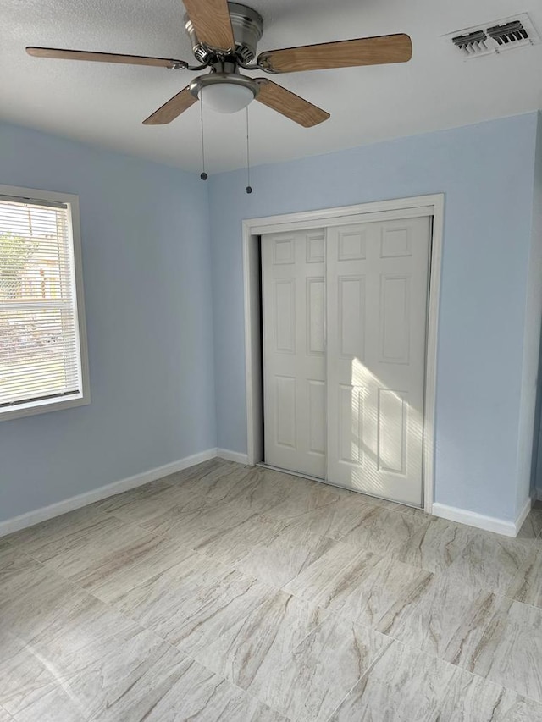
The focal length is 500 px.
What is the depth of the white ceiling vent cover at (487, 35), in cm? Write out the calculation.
Opposite edges: (454, 47), (535, 28)
Actual span ~ 31.8 cm
Span in the image = sqrt((535 - 454)**2 + (47 - 28)**2) = 83 px
Distance = focal length * actual span / span in the image = 500 * 31.8 / 83 = 191.6 cm
